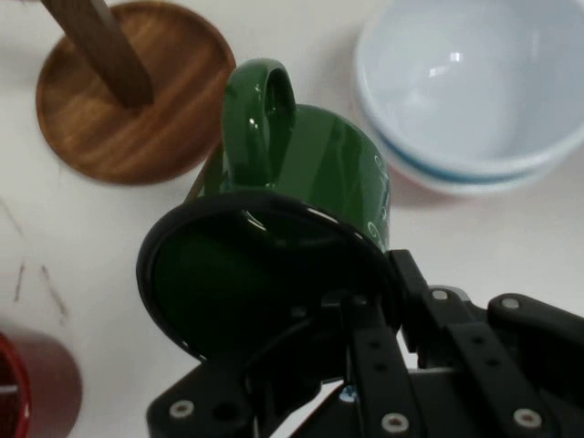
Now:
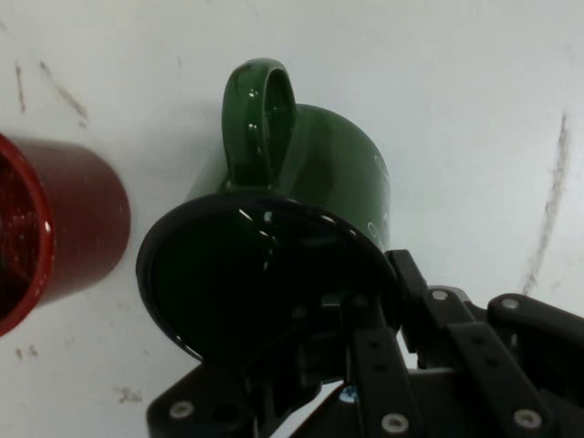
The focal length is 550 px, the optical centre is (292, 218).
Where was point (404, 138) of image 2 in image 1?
hidden
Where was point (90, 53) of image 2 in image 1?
[86, 268]
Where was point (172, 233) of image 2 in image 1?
on the gripper
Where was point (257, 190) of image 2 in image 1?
moved
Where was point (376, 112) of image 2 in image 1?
hidden
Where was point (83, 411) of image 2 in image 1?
out of view
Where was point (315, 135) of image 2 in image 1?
moved
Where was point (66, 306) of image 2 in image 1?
out of view
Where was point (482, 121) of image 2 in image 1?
hidden
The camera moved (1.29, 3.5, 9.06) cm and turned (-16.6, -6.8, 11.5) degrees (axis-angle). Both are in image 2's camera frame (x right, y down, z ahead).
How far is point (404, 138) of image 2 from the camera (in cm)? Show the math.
In image 1: hidden, so can't triangulate
Depth by eye: about 28.9 cm
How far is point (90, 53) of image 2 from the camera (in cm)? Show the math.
In image 1: (86, 268)
Lens distortion: small
Corrected for the turn = (86, 268) rotated by (16.6, 6.8, -11.5) degrees = (154, 142)
Shift in y = 142 - 53 = 89 px
Pixels from centre = 142 - 218 = -76 px
Depth = (focal length * move down - pixels from centre * move ahead) / shift = (550 * 3.5 - (-76) * 9.06) / 89 = (1925 - (-688.56)) / 89 = 2613.56 / 89 = 29.4 cm
